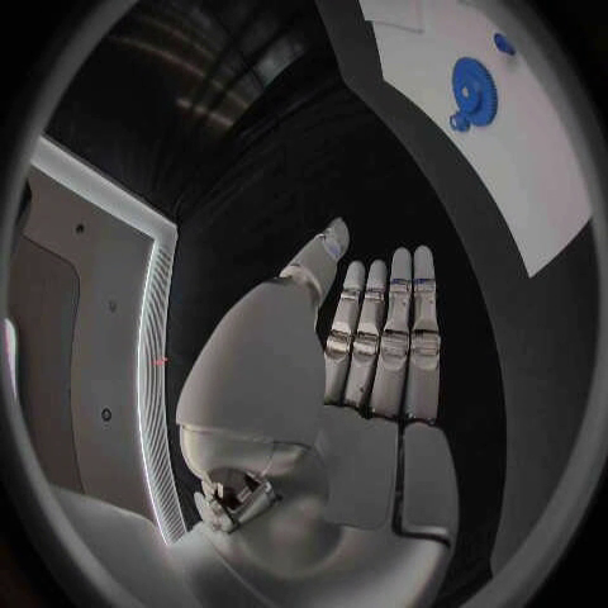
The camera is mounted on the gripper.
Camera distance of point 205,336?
0.974 m.
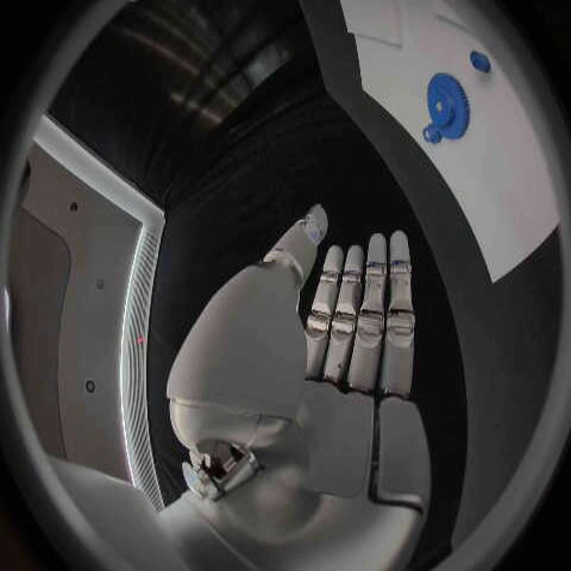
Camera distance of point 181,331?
0.963 m.
